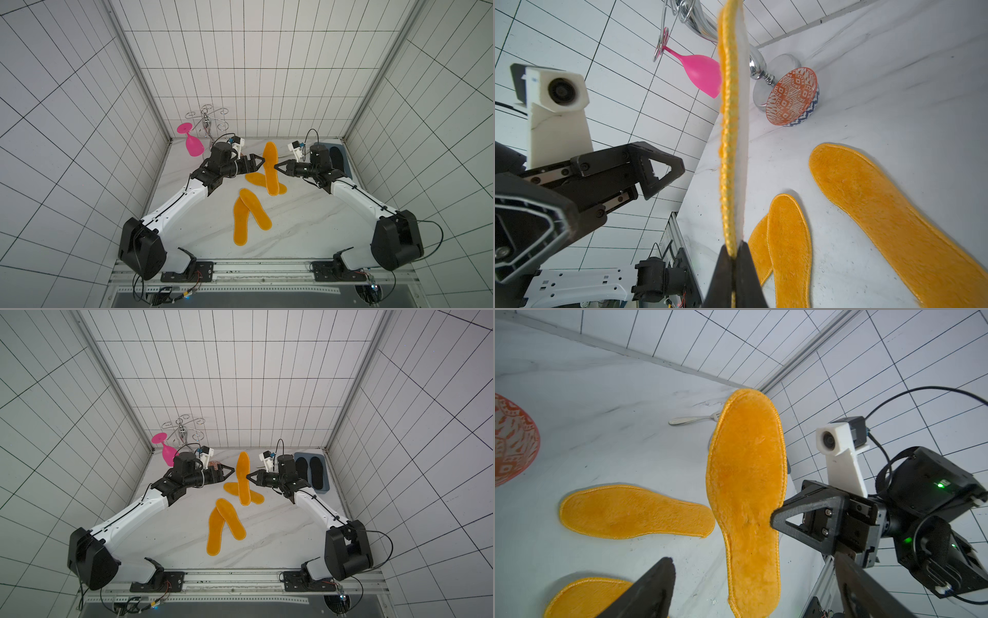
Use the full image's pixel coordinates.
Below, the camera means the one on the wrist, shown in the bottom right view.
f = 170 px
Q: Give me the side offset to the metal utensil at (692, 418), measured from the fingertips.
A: 14.6 cm to the left
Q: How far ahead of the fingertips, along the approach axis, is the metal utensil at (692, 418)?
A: 38.5 cm
